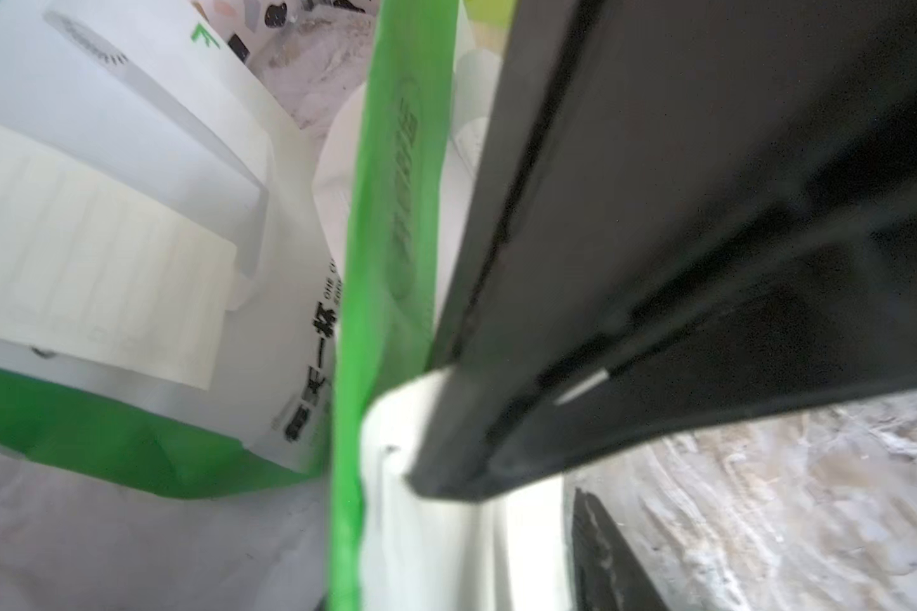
(1) Can you tell me the distance from the gripper's fingers to the cream-white ruled paper receipt at pixel [40, 255]?
[A] 8.4 cm
[B] 2.1 cm
[C] 16.6 cm
[D] 4.2 cm
Solution: C
